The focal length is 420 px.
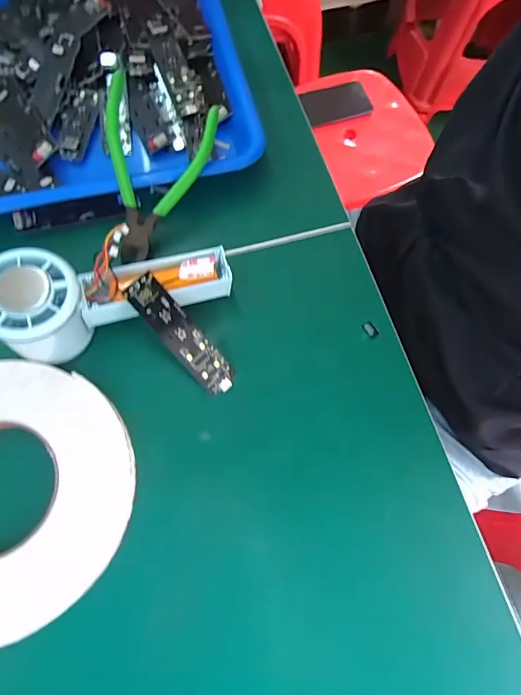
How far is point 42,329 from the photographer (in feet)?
0.773

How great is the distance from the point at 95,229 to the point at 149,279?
10.1 centimetres

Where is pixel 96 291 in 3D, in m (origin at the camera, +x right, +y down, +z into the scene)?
(-0.105, -0.036, 0.268)

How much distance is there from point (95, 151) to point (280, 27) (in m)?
0.748

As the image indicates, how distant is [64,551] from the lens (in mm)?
241

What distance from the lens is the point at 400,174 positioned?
0.720 metres

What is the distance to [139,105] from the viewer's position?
1.142 feet

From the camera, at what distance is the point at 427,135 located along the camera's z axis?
0.742 metres

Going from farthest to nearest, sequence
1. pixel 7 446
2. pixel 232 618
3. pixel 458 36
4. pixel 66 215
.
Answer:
1. pixel 458 36
2. pixel 232 618
3. pixel 66 215
4. pixel 7 446

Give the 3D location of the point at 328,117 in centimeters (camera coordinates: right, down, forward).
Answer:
(12.5, -41.9, 76.4)

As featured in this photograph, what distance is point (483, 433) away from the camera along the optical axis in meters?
0.435

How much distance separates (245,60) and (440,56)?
1.095m

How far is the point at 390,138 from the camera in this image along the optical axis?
2.464 feet

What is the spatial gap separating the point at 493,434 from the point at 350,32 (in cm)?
155.6

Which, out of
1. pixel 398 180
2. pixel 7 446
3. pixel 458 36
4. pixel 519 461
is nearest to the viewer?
pixel 7 446

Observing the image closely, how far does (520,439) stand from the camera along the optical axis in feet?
1.394

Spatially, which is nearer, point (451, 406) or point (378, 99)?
point (451, 406)

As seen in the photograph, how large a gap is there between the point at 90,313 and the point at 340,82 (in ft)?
2.457

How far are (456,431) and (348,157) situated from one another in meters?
0.519

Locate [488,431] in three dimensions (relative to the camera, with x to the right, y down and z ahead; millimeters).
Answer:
(236, 86, 433)

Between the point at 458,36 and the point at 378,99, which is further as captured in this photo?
the point at 458,36

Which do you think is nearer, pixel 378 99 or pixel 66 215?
pixel 66 215

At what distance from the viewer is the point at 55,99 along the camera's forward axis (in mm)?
339
